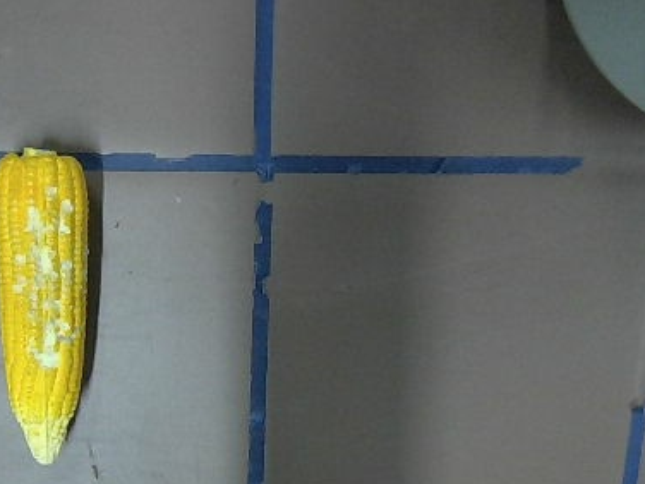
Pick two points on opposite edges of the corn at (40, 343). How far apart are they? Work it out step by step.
Physical span ≈ 18.4 cm
Edges: (40, 151), (40, 462)
Apparent span = 462 - 151 = 311 px
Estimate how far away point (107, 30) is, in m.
0.45
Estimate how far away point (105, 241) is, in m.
0.48
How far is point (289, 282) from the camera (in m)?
0.49
